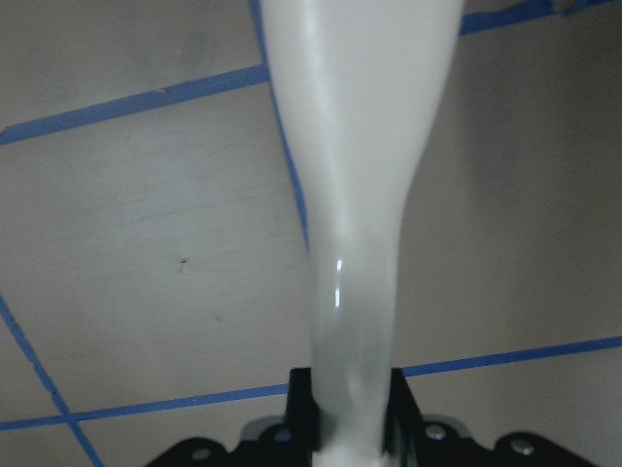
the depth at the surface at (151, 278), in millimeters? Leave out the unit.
324

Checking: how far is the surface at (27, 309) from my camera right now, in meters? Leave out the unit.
0.341

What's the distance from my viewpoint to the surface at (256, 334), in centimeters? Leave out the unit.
34.3

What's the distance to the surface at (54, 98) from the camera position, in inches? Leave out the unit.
10.6

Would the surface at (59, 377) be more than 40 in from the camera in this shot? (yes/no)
No

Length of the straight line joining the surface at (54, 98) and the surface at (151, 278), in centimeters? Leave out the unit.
13.2

